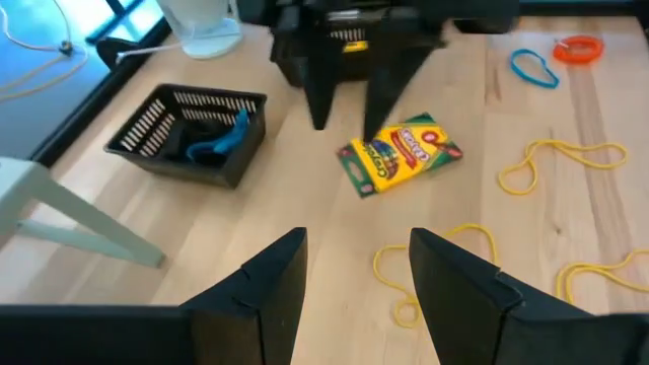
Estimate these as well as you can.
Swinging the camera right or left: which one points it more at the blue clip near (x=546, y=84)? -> right
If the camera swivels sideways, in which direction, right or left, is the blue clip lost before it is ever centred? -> left
